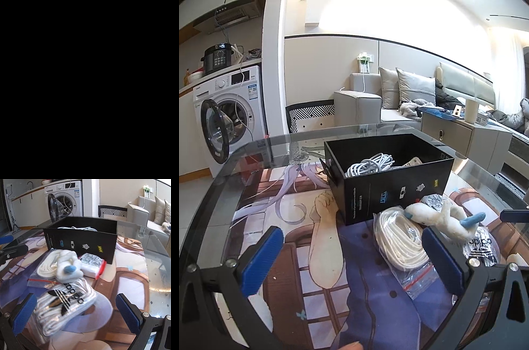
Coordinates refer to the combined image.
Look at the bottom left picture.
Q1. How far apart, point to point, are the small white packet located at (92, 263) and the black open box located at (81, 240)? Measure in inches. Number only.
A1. 2.3

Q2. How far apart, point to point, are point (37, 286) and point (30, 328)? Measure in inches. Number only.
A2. 3.3

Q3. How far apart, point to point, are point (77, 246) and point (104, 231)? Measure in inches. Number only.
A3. 4.8

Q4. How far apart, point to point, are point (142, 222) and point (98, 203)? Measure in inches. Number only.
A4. 35.8

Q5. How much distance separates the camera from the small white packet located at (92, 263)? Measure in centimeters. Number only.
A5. 18.5

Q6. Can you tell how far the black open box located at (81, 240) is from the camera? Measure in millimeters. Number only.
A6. 205

